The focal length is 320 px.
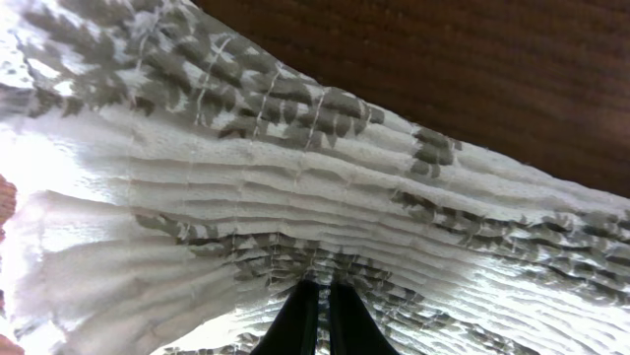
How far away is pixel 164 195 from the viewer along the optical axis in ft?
0.24

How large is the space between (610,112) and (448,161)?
0.03 metres

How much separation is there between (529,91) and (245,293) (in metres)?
0.09

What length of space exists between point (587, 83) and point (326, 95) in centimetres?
5.2

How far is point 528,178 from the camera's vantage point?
6.7 centimetres

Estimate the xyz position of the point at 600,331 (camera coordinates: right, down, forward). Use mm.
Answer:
(72, 39, 81)

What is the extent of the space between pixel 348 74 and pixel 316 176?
0.88 inches

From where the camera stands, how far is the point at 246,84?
0.06 m

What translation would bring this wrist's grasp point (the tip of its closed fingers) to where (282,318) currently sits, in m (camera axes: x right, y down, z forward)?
(-0.007, -0.004, -0.028)

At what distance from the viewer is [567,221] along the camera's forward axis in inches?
2.73

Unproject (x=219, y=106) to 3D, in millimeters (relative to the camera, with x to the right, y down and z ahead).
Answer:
(-20, -15, 65)

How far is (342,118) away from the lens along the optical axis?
2.57 inches

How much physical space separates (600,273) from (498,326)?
28 mm

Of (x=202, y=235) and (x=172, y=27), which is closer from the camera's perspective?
(x=172, y=27)

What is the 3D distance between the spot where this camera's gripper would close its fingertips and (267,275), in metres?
0.02

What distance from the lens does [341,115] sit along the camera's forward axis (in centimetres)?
6.5

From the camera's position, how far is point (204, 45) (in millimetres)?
62

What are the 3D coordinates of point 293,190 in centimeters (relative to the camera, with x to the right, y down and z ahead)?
(-0.6, 0.3, 7.3)

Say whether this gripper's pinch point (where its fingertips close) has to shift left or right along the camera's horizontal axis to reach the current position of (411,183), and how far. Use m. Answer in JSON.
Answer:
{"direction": "right", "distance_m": 0.021}

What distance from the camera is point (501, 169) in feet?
0.22

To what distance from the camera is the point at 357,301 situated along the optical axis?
75 mm
